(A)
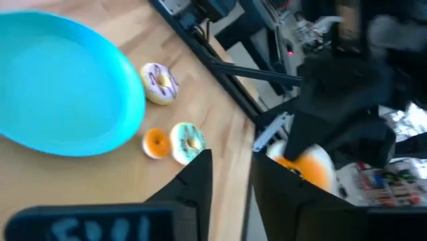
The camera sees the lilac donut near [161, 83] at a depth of 15.6 inches.
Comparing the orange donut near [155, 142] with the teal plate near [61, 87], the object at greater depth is the orange donut.
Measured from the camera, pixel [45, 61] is 11.1 inches away.
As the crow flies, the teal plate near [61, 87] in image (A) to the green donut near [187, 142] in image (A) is 8.0 inches.
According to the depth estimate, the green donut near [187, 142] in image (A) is 15.3 inches from the camera.
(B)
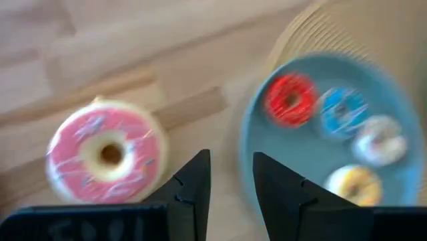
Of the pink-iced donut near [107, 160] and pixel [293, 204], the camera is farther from the pink-iced donut near [107, 160].
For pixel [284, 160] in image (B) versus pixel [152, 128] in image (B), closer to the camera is pixel [152, 128] in image (B).
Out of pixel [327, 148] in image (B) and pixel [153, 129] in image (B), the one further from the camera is pixel [327, 148] in image (B).
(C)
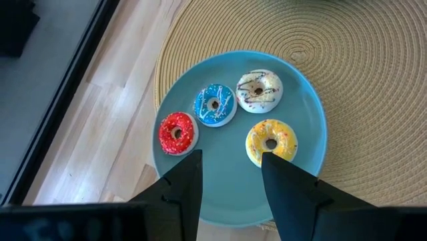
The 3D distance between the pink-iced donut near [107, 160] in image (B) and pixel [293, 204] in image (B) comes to 5.7 inches.
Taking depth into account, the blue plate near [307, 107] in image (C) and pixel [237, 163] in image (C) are 3.6 inches apart.
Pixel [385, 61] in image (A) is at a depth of 5.9 inches.
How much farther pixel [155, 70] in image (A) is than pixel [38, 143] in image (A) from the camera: 6.7 inches.
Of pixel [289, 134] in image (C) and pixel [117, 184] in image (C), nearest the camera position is pixel [289, 134] in image (C).
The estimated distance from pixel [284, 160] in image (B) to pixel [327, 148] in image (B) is 1.9 inches.
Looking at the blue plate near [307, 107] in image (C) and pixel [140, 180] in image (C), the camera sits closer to the blue plate near [307, 107] in image (C).
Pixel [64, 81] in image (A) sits 11.4 inches from the camera.
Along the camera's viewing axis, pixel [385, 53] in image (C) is 8.5 inches out.
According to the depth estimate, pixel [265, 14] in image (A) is 32.3 inches from the camera.
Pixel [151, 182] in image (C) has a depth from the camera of 10.5 inches.
